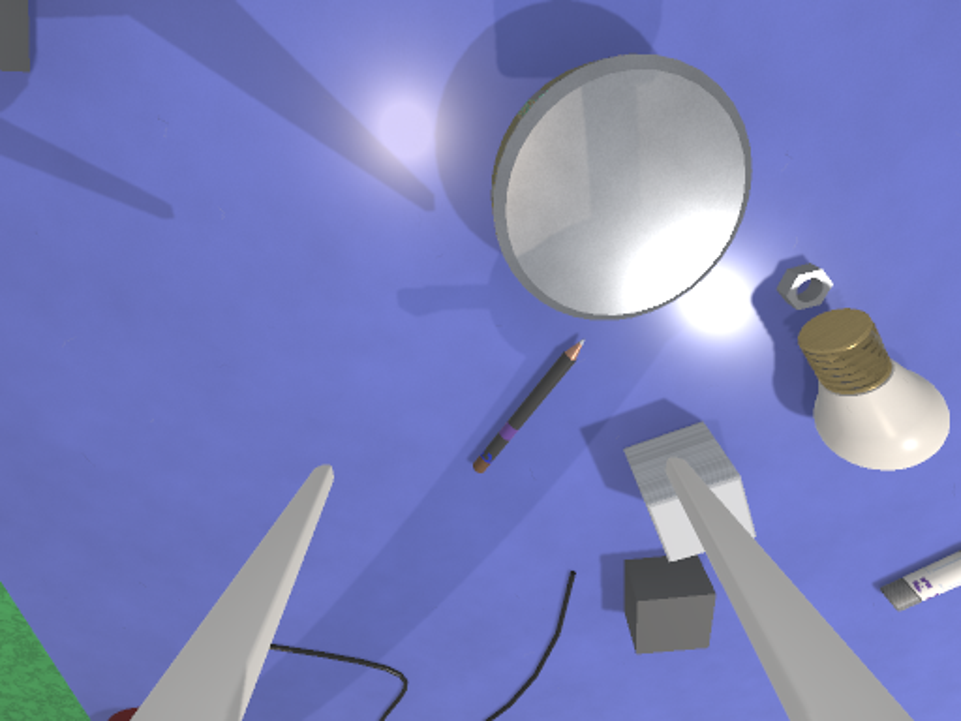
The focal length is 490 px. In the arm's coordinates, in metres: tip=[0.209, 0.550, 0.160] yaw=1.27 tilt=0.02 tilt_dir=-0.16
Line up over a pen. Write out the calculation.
Pen: pixel (528, 408)
Where the gripper would land: (490, 313)
Gap right in the picture ≈ 0.017 m
Gap up in the picture ≈ -0.046 m
Picture right, in the arm's axes = (cos(yaw), sin(yaw)) = (cos(1.27), sin(1.27)) = (0.296, 0.955)
Picture up, in the arm's axes = (-sin(yaw), cos(yaw)) = (-0.955, 0.296)
Move = gap right * picture right + gap up * picture up = 0.017 * (0.296, 0.955) + (-0.046) * (-0.955, 0.296) = (0.049, 0.003) m
Target = tip + move = (0.209, 0.550) + (0.049, 0.003) = (0.258, 0.553) m
Length of the move = sqrt(0.049^2 + 0.003^2) = 0.049 m
Lined up already (within 0.02 m)? 0.049 >= 0.02, so no
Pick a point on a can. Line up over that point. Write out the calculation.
Can: pixel (620, 186)
Where the gripper would land: (490, 313)
Gap right in the picture ≈ 0.042 m
Gap up in the picture ≈ 0.058 m
Picture right, in the arm's axes = (cos(yaw), sin(yaw)) = (cos(1.27), sin(1.27)) = (0.296, 0.955)
Picture up, in the arm's axes = (-sin(yaw), cos(yaw)) = (-0.955, 0.296)
Move = gap right * picture right + gap up * picture up = 0.042 * (0.296, 0.955) + 0.058 * (-0.955, 0.296) = (-0.043, 0.057) m
Target = tip + move = (0.209, 0.550) + (-0.043, 0.057) = (0.166, 0.607) m
Length of the move = sqrt((-0.043)^2 + 0.057^2) = 0.071 m
Lined up already (within 0.02 m)? 0.071 >= 0.02, so no
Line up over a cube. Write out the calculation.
Cube: pixel (663, 496)
Where the gripper would land: (490, 313)
Gap right in the picture ≈ 0.075 m
Gap up in the picture ≈ -0.073 m
Picture right, in the arm's axes = (cos(yaw), sin(yaw)) = (cos(1.27), sin(1.27)) = (0.296, 0.955)
Picture up, in the arm's axes = (-sin(yaw), cos(yaw)) = (-0.955, 0.296)
Move = gap right * picture right + gap up * picture up = 0.075 * (0.296, 0.955) + (-0.073) * (-0.955, 0.296) = (0.092, 0.050) m
Target = tip + move = (0.209, 0.550) + (0.092, 0.050) = (0.301, 0.600) m
Length of the move = sqrt(0.092^2 + 0.050^2) = 0.105 m
Lined up already (within 0.02 m)? 0.105 >= 0.02, so no
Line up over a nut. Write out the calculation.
Nut: pixel (811, 291)
Where the gripper would land: (490, 313)
Gap right in the picture ≈ 0.137 m
Gap up in the picture ≈ 0.008 m
Picture right, in the arm's axes = (cos(yaw), sin(yaw)) = (cos(1.27), sin(1.27)) = (0.296, 0.955)
Picture up, in the arm's axes = (-sin(yaw), cos(yaw)) = (-0.955, 0.296)
Move = gap right * picture right + gap up * picture up = 0.137 * (0.296, 0.955) + 0.008 * (-0.955, 0.296) = (0.033, 0.133) m
Target = tip + move = (0.209, 0.550) + (0.033, 0.133) = (0.242, 0.683) m
Length of the move = sqrt(0.033^2 + 0.133^2) = 0.137 m
Lined up already (within 0.02 m)? 0.137 >= 0.02, so no
